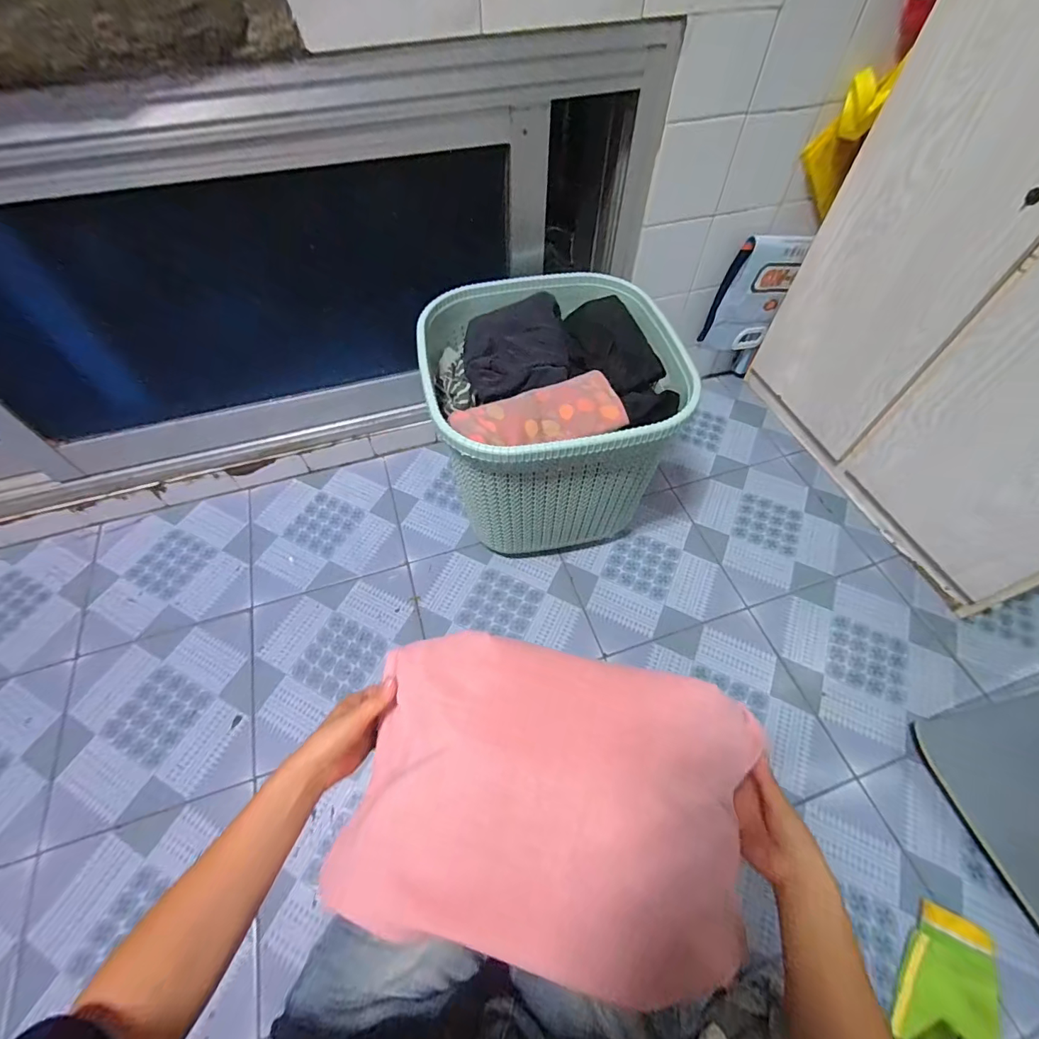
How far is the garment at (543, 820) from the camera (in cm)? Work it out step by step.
Edge pixels: (338, 836), (745, 951)
Physical size ≈ 39.1 cm
Size in pixels = √((745 − 338)² + (951 − 836)²) = 423 px
Focal length ≈ 460 px
Depth = focal length × physical size ÷ size in pixels = 460 × 39.1 ÷ 423 = 42.5 cm
